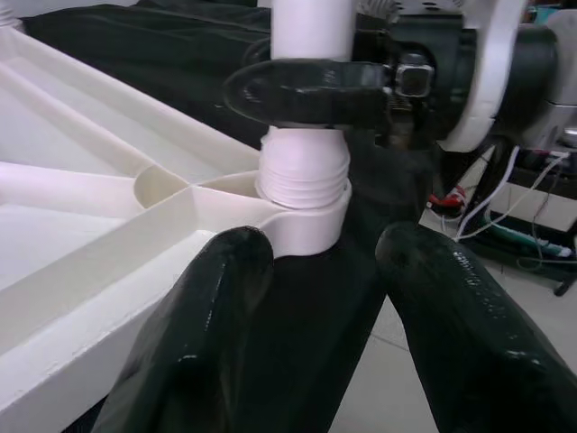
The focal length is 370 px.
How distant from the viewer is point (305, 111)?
0.15 m

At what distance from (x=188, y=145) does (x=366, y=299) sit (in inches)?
6.24

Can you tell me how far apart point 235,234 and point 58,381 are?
3.45 inches

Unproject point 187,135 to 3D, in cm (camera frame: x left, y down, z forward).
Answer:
(7.6, -5.3, 25.9)

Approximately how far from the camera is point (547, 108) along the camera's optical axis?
0.454 feet

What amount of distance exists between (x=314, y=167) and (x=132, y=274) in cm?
9.9

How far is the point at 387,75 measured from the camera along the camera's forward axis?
13.9 centimetres

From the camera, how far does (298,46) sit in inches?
5.58

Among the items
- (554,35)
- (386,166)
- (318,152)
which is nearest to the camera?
(554,35)

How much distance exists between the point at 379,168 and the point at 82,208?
215mm

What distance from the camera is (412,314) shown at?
0.261 ft

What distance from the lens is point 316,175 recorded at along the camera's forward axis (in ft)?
0.59

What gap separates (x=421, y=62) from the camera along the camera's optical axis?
13.3cm

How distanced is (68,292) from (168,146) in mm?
143

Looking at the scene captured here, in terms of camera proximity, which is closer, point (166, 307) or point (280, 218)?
point (166, 307)

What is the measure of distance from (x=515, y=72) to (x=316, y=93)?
0.07 meters

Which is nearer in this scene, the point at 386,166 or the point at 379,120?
the point at 379,120

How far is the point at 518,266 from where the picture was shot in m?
0.97

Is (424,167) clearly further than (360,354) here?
Yes

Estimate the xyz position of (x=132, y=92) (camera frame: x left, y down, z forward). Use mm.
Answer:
(129, -93, 288)

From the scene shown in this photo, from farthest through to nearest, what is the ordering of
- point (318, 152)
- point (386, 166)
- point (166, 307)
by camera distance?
point (386, 166), point (318, 152), point (166, 307)

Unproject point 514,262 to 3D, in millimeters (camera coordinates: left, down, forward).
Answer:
(-583, 141, 980)

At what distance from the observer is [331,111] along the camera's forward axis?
146 mm
